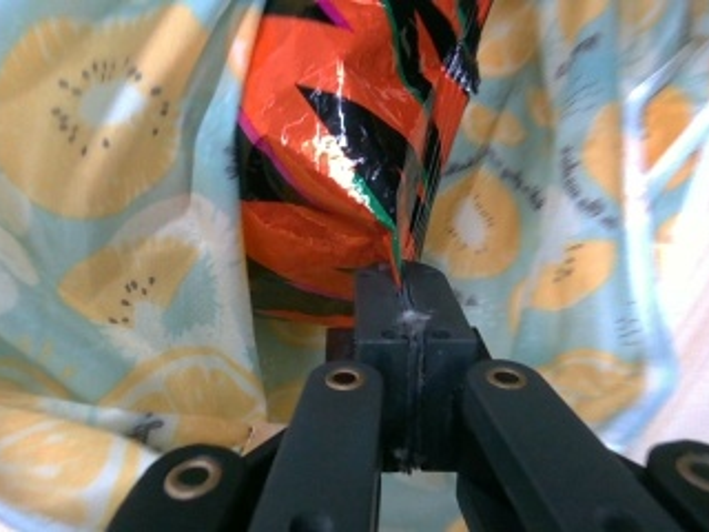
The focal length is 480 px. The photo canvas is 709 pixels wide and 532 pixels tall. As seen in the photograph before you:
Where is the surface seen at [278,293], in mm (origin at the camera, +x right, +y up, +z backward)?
(-23, -8, -144)

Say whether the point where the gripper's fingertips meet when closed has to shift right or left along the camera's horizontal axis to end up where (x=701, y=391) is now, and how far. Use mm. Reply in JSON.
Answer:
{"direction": "right", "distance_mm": 112}

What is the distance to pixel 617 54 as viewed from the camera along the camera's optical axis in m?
0.215

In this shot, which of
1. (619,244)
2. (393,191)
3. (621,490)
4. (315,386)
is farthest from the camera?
(619,244)

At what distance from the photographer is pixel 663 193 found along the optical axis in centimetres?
19.5

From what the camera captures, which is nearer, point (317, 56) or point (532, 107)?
point (317, 56)

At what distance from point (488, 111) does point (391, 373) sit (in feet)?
0.568

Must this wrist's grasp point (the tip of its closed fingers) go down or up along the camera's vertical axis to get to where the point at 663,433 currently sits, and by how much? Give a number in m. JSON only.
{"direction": "down", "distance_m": 0.050}

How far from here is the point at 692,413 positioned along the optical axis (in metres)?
0.165

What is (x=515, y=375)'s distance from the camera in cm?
7.2

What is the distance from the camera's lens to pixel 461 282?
194 millimetres

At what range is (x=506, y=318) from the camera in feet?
0.613

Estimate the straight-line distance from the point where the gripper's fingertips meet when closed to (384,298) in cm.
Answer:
2.0

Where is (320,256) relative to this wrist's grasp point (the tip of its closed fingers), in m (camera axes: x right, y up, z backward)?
(-0.019, 0.010, -0.006)

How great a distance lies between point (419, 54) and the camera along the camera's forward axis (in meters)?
0.108

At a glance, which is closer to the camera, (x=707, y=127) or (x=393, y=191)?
(x=393, y=191)

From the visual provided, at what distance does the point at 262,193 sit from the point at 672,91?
0.199 meters

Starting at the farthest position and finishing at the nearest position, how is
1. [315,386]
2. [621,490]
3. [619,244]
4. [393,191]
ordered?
1. [619,244]
2. [393,191]
3. [315,386]
4. [621,490]

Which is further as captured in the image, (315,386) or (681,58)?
(681,58)

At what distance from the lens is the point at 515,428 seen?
60 millimetres

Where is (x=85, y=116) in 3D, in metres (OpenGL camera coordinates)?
(-0.082, 0.046, -0.146)

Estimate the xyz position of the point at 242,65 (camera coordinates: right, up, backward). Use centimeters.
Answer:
(-2.4, 4.3, -10.4)

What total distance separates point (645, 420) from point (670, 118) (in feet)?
0.423

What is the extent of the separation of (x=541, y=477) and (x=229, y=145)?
0.291 feet

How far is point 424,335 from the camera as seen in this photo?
8.0 centimetres

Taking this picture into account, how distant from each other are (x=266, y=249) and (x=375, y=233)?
3.3 cm
